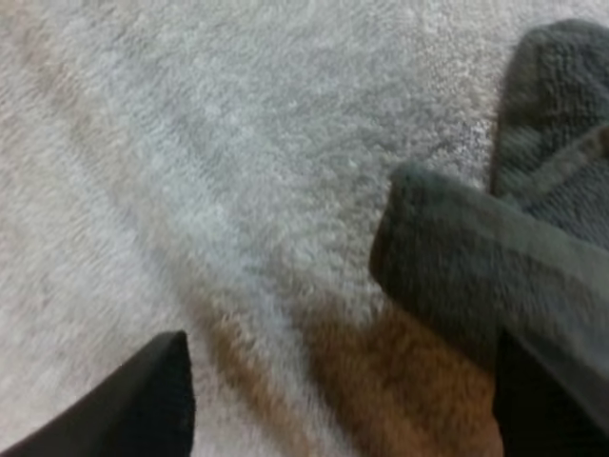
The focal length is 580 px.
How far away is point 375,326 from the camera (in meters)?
0.198

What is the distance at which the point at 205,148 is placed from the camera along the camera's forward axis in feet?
0.654

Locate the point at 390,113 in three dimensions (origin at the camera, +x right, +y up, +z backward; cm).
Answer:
(2.8, 4.3, -20.3)

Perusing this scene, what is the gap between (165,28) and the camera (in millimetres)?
201

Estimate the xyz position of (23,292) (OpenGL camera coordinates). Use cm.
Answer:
(-9.6, -1.8, -19.5)

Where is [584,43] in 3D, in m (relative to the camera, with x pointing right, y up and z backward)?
(0.096, 0.068, -0.205)

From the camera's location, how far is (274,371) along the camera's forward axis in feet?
0.647

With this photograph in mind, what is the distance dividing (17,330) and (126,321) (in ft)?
0.117

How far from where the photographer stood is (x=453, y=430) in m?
0.198

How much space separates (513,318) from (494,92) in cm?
8.0

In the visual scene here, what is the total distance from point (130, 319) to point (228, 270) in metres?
0.036

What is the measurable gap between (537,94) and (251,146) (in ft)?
0.332

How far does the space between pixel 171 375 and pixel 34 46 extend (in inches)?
5.86

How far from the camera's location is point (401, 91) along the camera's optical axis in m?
0.203

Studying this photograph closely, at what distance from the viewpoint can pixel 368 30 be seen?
20.4cm

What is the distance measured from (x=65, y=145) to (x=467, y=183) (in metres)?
0.138

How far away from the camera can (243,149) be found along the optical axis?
0.200m

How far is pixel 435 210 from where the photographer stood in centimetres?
18.9
